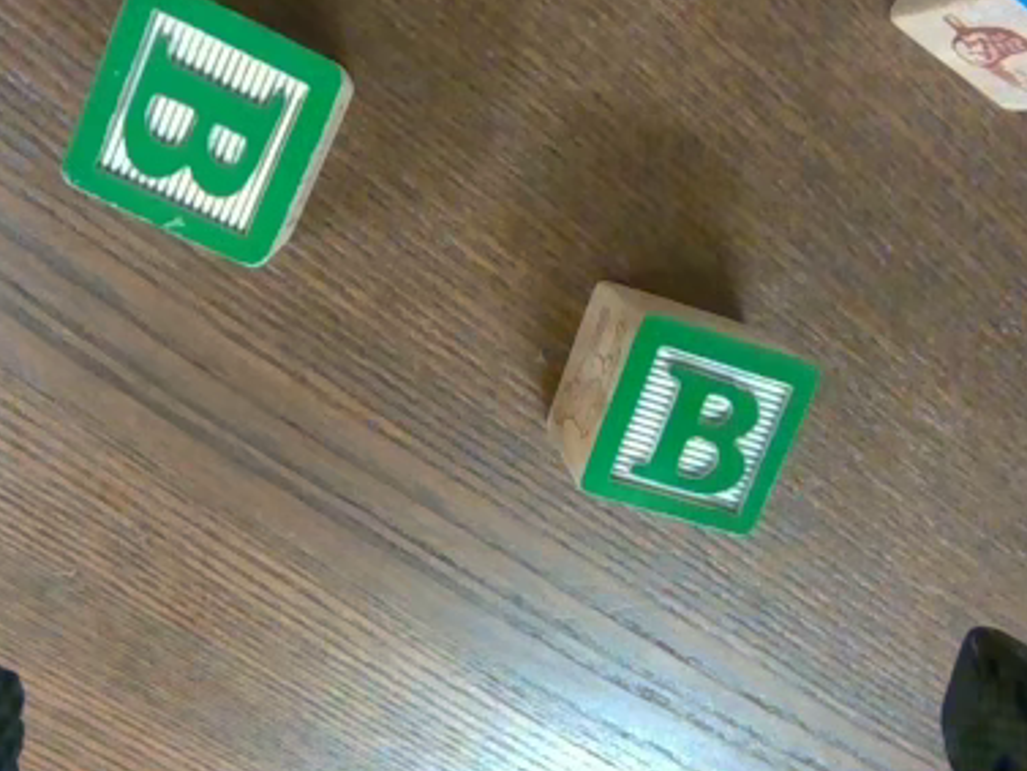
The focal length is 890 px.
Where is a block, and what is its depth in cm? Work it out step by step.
Pixel: (216, 104)
Edges: (100, 73), (314, 175)
Size in the image = √((314 − 100)² + (175 − 73)²) = 237 px
Physical size ≈ 3.1 cm
Distance = focal length × physical size / size in the image = 890 × 3.1 / 237 = 11.6 cm
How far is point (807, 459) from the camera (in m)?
0.172
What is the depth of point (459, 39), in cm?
14.7
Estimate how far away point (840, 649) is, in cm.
18.4
